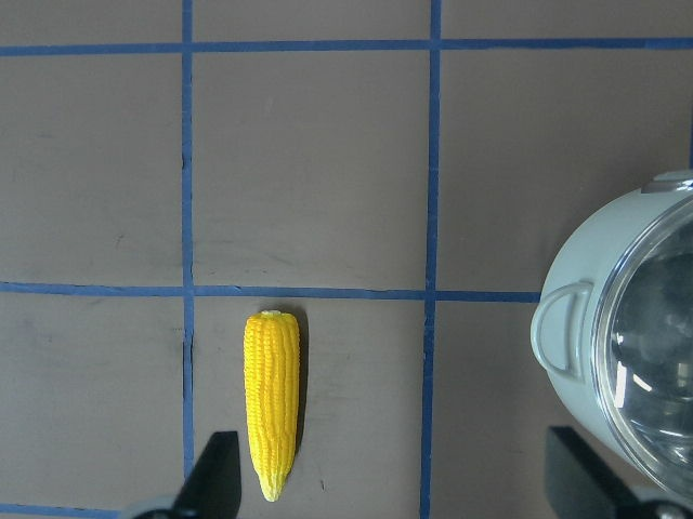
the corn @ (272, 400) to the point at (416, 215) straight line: 0.220 meters
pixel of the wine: not in frame
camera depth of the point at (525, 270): 0.479 meters
